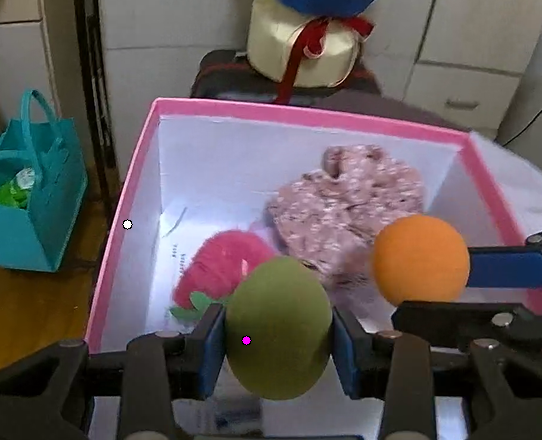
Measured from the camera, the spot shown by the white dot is 8 inches away.
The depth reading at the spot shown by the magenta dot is 5 inches.
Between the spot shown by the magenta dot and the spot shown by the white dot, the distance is 4 inches.
